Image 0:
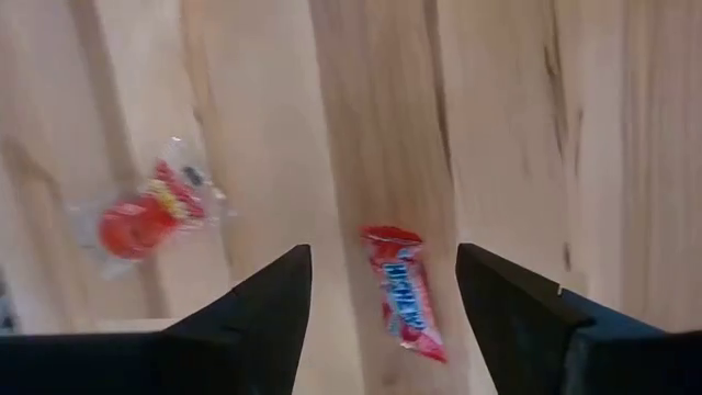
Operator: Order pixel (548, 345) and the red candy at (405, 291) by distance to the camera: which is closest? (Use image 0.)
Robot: pixel (548, 345)
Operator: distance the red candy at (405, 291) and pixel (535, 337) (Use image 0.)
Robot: 7.4 cm
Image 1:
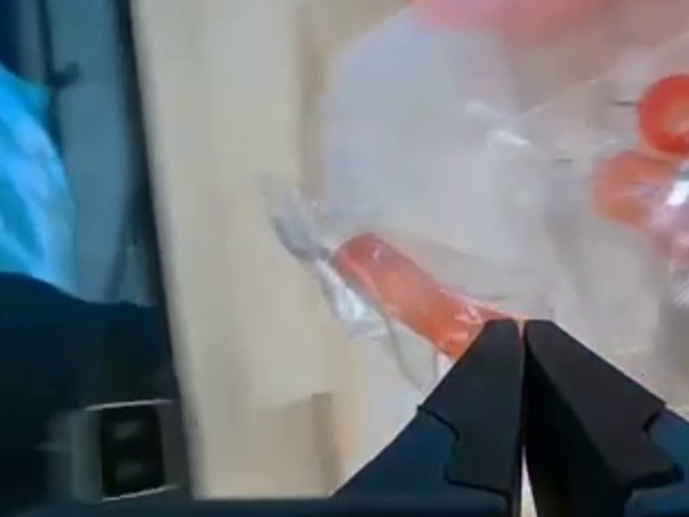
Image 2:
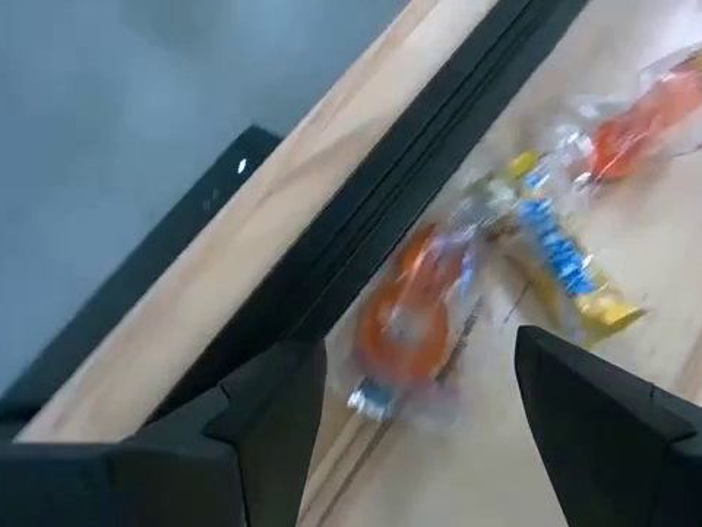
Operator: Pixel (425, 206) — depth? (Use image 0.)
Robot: 13.3 cm
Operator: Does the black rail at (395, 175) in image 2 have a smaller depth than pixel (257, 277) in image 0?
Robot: nope
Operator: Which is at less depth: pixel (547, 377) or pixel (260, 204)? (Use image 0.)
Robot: pixel (547, 377)
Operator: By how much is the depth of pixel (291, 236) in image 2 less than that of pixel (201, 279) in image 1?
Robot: 25.3 cm
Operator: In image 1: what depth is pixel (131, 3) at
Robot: 44.2 cm
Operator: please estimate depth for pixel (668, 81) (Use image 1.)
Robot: 22.2 cm
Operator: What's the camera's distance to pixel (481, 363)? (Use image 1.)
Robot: 8.6 cm
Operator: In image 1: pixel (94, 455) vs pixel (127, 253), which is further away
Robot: pixel (127, 253)
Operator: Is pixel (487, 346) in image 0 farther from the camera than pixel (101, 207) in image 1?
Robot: nope
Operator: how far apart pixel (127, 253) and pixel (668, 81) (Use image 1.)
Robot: 29.5 cm
